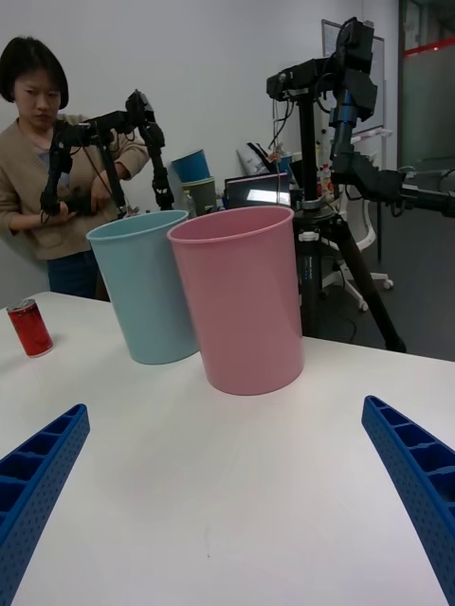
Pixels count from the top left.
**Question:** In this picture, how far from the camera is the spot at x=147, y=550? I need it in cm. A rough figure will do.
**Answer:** 32 cm

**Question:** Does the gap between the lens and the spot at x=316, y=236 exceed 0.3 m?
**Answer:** yes

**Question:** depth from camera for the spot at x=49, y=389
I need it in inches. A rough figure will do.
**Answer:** 23 in

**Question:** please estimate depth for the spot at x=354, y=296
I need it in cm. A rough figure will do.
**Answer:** 241 cm

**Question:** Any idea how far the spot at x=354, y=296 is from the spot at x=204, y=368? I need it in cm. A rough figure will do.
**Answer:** 204 cm

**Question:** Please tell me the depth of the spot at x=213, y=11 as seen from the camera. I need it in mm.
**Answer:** 2287 mm

